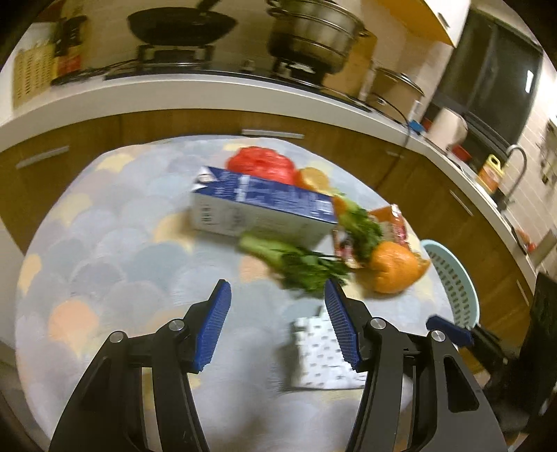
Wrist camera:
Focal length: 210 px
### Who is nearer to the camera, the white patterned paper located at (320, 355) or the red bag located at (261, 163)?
white patterned paper

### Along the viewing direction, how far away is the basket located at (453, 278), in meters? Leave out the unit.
0.449

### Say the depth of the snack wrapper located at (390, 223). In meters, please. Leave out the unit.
0.250

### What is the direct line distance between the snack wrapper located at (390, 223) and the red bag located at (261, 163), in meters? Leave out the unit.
0.177

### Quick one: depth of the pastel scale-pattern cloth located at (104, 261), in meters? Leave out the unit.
0.145

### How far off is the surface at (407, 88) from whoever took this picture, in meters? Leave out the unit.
0.678

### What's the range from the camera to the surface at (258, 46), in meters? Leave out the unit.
0.652

